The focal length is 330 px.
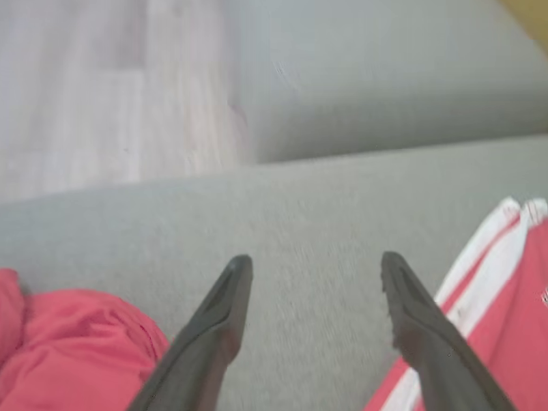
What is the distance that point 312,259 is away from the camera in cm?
29.0

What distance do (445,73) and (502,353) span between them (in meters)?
0.45

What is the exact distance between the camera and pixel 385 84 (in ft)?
1.66

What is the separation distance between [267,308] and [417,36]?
0.52 m

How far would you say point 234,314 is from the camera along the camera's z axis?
8.4 centimetres

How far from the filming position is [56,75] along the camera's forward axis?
3.335 feet

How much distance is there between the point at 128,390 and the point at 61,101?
0.98 meters

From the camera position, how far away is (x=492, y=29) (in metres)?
0.58

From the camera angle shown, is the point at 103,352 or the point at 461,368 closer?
the point at 461,368

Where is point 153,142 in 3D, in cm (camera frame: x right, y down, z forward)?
(-29.6, -15.6, 88.7)

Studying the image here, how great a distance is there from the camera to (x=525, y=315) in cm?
23.8

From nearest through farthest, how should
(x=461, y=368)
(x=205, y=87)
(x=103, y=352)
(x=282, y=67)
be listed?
(x=461, y=368)
(x=103, y=352)
(x=282, y=67)
(x=205, y=87)

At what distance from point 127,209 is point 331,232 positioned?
194mm

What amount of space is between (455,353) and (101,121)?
3.309 ft

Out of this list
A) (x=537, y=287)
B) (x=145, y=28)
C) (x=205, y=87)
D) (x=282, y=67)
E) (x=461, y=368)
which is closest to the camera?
(x=461, y=368)

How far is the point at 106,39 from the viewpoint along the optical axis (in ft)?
3.68

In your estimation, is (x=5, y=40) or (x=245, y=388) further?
(x=5, y=40)

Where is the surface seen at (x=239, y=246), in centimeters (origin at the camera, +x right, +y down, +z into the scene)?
(-3.0, 3.6, 30.0)

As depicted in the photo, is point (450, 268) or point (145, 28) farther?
point (145, 28)

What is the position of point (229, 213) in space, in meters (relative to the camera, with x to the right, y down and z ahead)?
(-0.041, 0.008, 0.325)

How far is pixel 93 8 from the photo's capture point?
1.22 meters

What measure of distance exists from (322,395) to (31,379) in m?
0.18

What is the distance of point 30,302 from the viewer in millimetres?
265
